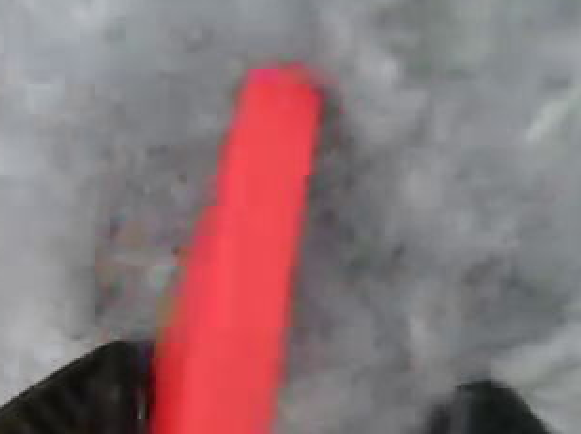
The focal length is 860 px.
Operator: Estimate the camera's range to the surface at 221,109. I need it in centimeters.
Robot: Looks like 10.0 centimeters.
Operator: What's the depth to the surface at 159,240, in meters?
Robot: The camera is 0.107 meters from the surface at 159,240.
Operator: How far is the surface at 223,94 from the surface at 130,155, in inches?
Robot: It comes to 0.5 inches.
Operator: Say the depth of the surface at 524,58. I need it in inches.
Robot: 4.0 inches from the camera.
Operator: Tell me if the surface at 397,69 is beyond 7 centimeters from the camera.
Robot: Yep
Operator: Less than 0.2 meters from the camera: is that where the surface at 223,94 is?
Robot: Yep
